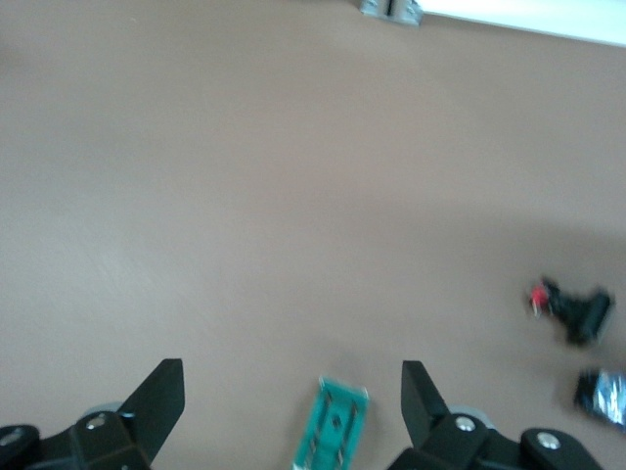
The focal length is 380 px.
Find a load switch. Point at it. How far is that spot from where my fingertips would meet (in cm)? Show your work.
Where the fingertips would meet: at (292, 382), depth: about 16.4 cm
Load switch: at (333, 433), depth: about 28.2 cm
Ahead = object depth - fingertip depth = 28.2 - 16.4 = 11.8 cm
Right of the fingertips: about 2.3 cm
Down from the fingertips: about 8.3 cm
Total distance = sqrt(ahead^2 + right^2 + down^2) = sqrt(11.8^2 + 2.3^2 + 8.3^2) = 14.6 cm
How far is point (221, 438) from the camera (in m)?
0.322
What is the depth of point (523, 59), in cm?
50.1
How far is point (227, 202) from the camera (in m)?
0.417
